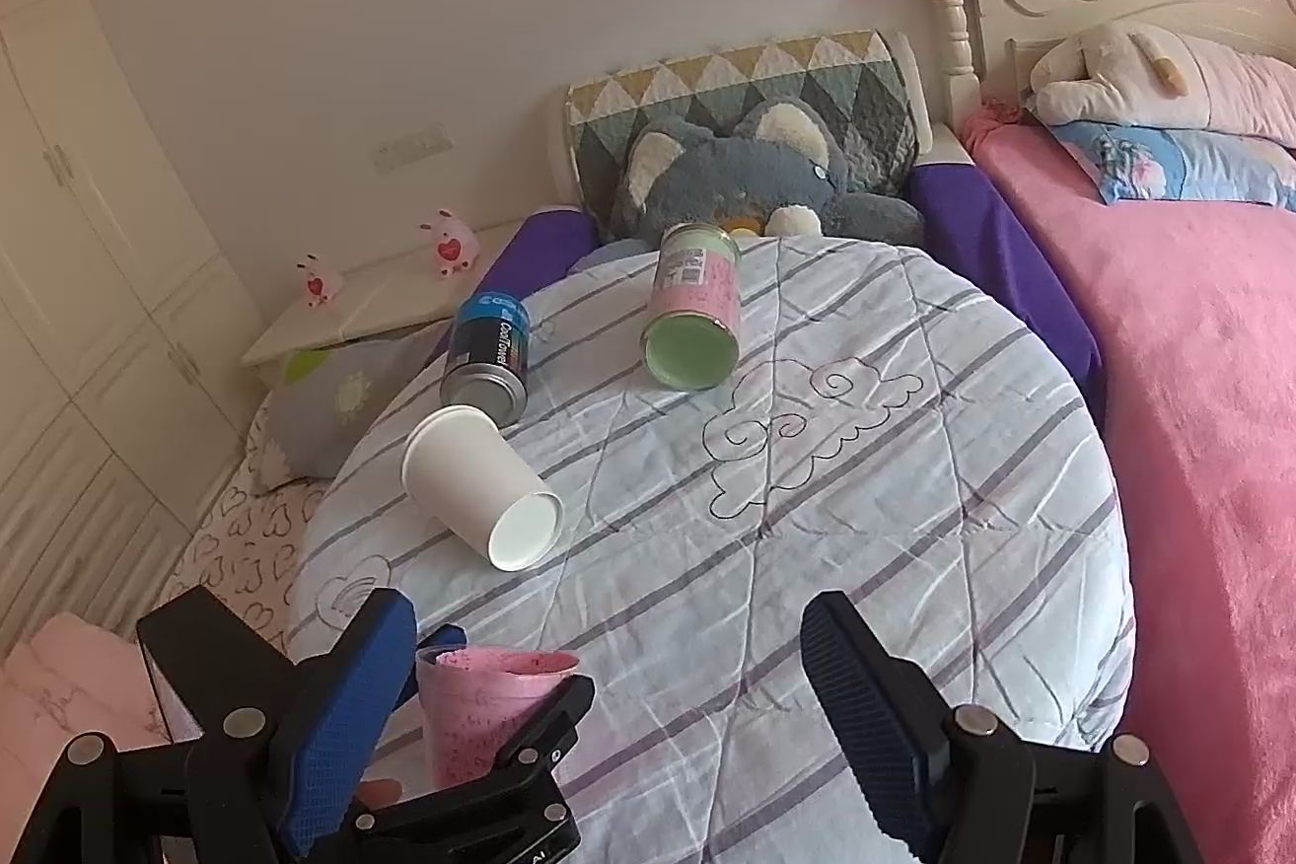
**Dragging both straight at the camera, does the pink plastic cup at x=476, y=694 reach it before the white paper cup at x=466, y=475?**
yes

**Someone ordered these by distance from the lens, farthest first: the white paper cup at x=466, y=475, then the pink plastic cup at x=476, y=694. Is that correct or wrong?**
correct

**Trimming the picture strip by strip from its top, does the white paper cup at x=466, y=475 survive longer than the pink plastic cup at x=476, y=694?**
no

